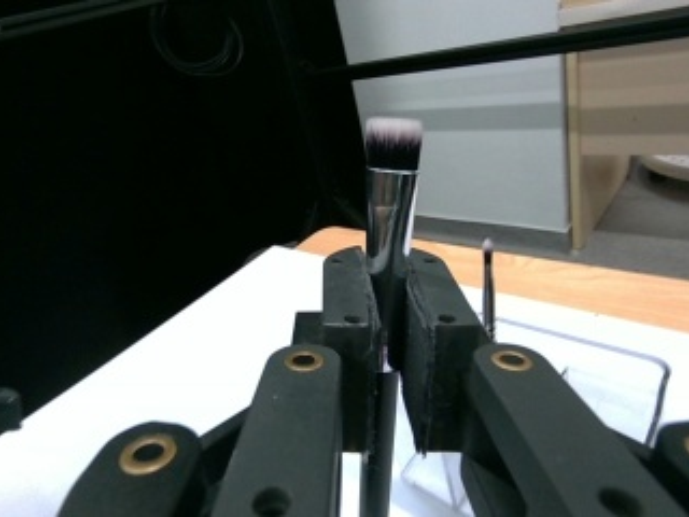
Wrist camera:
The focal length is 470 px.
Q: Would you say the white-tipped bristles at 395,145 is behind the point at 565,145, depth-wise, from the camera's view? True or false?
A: false
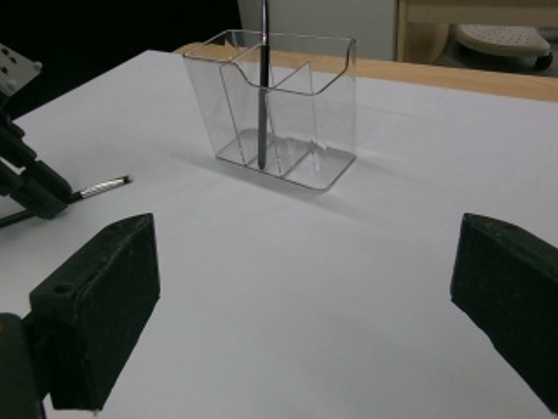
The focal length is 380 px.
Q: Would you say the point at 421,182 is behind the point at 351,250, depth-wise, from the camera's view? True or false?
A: true
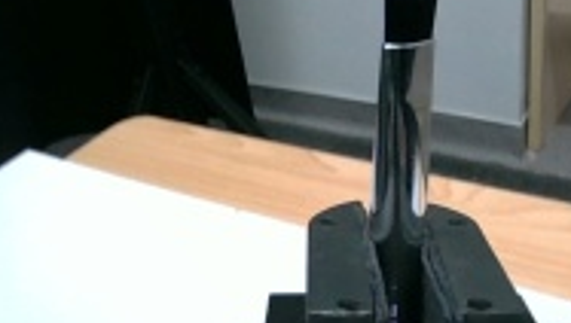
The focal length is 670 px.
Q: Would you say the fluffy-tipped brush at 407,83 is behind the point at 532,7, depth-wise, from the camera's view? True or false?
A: false
